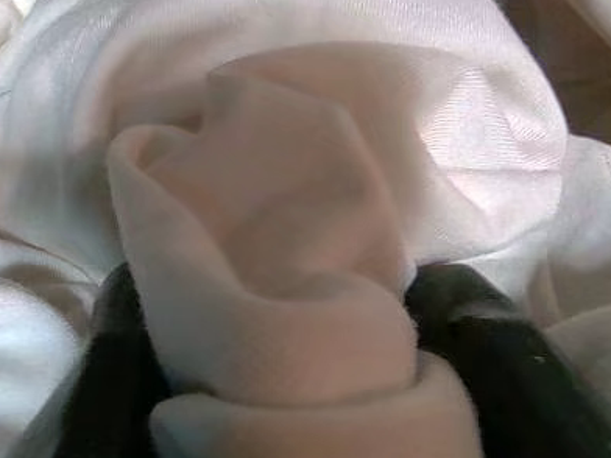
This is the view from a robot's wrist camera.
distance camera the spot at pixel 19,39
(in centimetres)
15.9 centimetres
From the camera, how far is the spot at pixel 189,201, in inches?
2.7 inches
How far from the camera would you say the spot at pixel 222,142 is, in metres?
0.076 metres
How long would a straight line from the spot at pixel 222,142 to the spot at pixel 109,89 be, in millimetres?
28 millimetres
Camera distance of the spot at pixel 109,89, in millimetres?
94 millimetres
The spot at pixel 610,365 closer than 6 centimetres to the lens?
No
